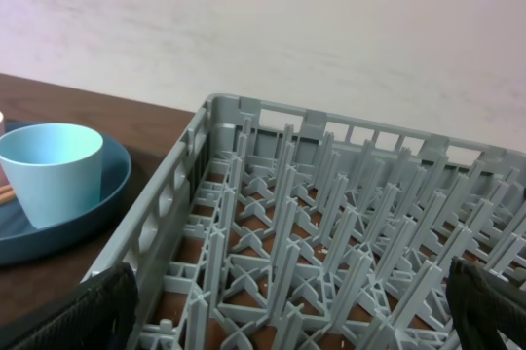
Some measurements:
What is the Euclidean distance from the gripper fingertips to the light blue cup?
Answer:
29.8 cm
